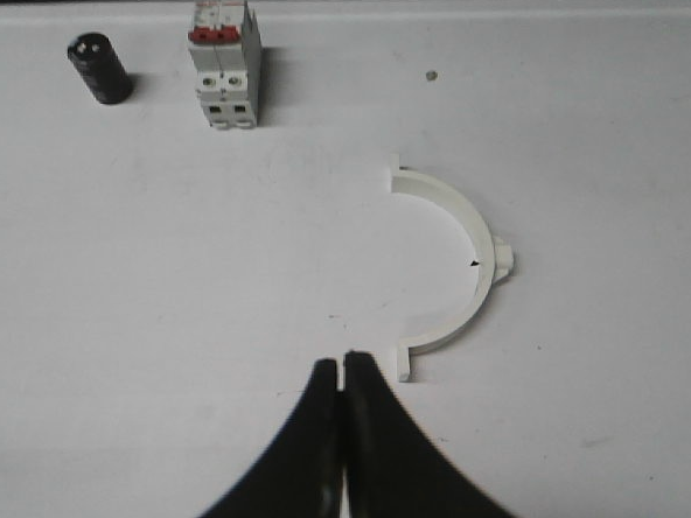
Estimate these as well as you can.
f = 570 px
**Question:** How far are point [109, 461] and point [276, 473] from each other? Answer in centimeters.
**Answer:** 29.4

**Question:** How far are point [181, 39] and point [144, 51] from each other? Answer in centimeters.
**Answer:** 3.1

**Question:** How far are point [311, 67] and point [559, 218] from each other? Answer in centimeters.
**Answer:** 21.8

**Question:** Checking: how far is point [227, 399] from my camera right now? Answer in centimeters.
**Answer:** 34.0

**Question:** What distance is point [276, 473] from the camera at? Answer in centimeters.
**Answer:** 7.5

